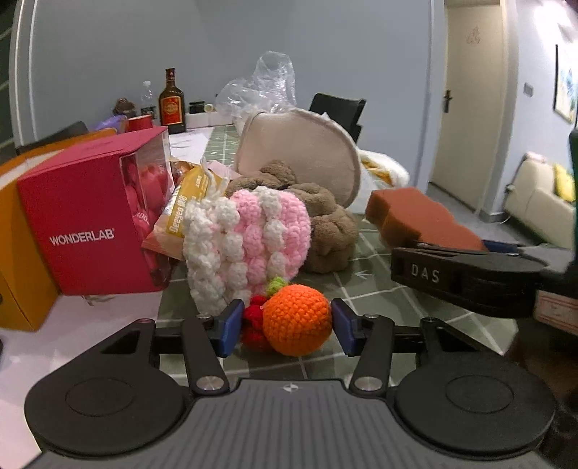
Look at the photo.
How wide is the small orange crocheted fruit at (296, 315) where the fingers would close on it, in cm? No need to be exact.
3 cm.
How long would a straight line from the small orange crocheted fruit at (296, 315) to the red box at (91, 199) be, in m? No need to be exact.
0.16 m.
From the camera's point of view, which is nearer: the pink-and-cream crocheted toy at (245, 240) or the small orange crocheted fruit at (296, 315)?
The small orange crocheted fruit.
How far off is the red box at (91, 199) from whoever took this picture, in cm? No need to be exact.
15 cm.
